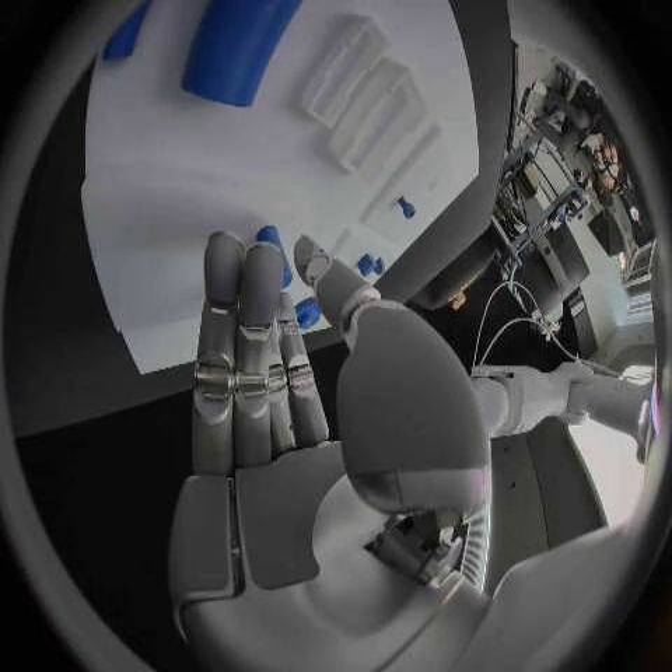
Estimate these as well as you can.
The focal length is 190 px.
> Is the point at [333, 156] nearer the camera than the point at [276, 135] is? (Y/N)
N
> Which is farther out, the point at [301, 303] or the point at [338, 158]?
The point at [301, 303]
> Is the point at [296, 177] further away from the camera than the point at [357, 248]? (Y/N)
N
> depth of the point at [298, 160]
0.105 m
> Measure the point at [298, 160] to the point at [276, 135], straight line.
0.023 m
